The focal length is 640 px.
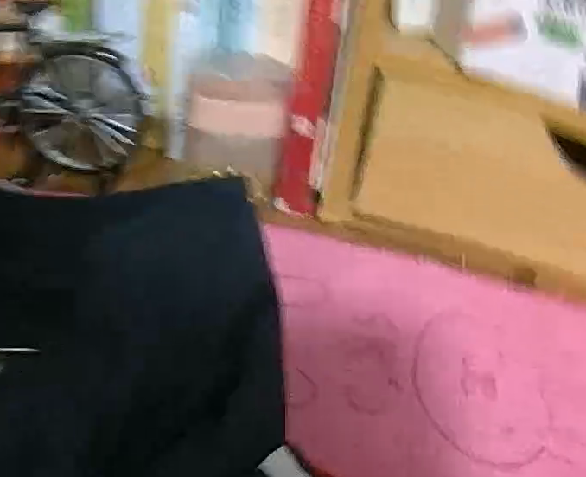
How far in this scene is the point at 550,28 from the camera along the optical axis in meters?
0.25

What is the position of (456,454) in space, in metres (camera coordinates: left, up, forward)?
(-0.053, -0.064, 0.189)

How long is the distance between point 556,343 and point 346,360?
0.324 ft

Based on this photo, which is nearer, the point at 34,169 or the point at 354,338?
the point at 354,338

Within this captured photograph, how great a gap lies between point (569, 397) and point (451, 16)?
0.16 metres

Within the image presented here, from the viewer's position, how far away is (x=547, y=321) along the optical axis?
0.869 ft

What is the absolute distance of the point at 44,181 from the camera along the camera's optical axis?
0.30m

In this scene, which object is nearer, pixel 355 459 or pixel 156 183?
pixel 355 459

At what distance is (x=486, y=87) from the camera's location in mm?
263

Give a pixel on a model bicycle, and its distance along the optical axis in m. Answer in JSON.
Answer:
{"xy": [64, 99], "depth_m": 0.294}

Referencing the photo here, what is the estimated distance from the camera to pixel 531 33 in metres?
0.25

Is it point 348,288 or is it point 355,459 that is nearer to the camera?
point 355,459

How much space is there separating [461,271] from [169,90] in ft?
0.52

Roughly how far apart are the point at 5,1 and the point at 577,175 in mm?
285

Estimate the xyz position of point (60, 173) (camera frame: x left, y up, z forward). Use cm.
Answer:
(11.1, 3.5, 30.2)

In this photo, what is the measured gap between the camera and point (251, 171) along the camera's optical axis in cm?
30.3

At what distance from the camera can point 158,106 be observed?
0.31 meters

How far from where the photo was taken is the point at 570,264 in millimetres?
285
